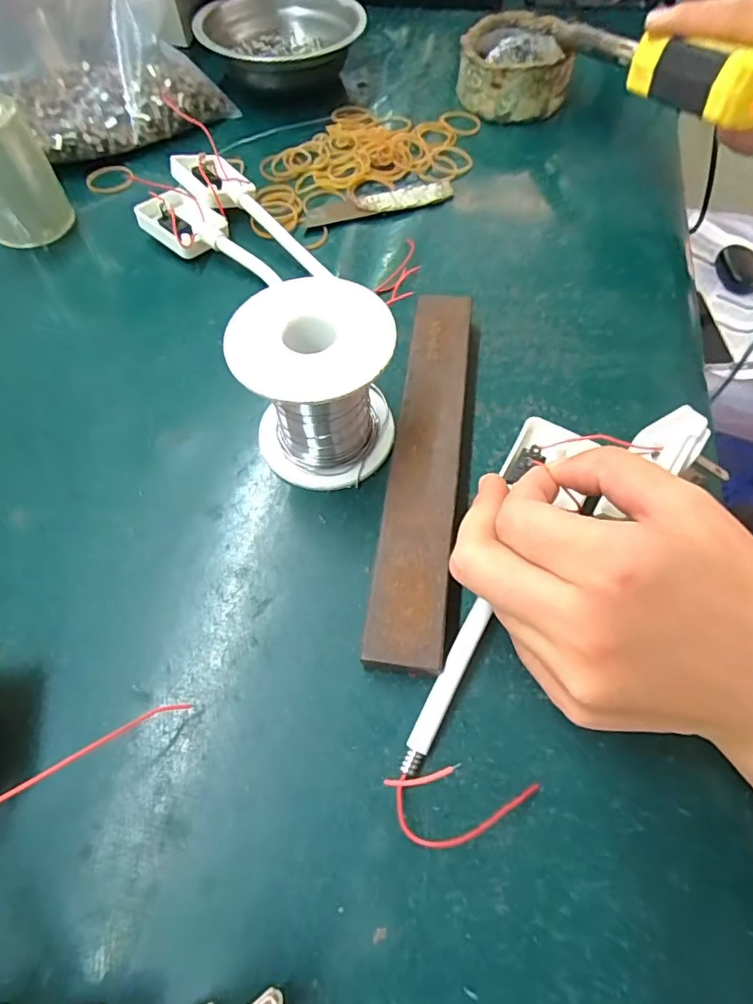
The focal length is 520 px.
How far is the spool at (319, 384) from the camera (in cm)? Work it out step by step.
Endpoints: (309, 277), (310, 490)
Actual size: about 9.2 cm
Apparent size = sqrt((310 - 309)^2 + (490 - 277)^2) = 213 px
Depth = focal length * actual size / apparent size = 520 * 9.2 / 213 = 22.5 cm
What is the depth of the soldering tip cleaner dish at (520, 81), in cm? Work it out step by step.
Endpoints: (458, 69), (573, 68)
Actual size: about 8.6 cm
Apparent size = sqrt((573 - 458)^2 + (69 - 68)^2) = 115 px
Depth = focal length * actual size / apparent size = 520 * 8.6 / 115 = 38.9 cm
